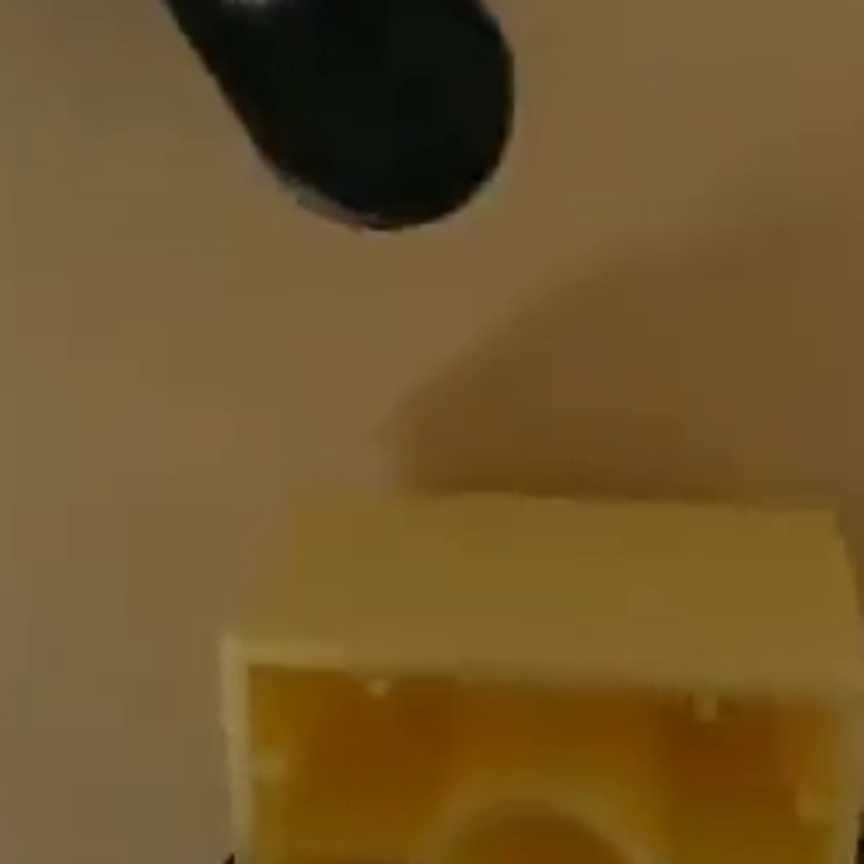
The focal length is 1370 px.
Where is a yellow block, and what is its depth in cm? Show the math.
Pixel: (550, 596)
Edges: (232, 862), (855, 862)
Apparent size = 855 − 232 = 623 px
Actual size ≈ 3.3 cm
Distance = focal length × actual size ÷ apparent size = 1370 × 3.3 ÷ 623 = 7.3 cm
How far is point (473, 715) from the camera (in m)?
0.074
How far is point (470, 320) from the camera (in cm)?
8.9
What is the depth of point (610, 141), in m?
0.084
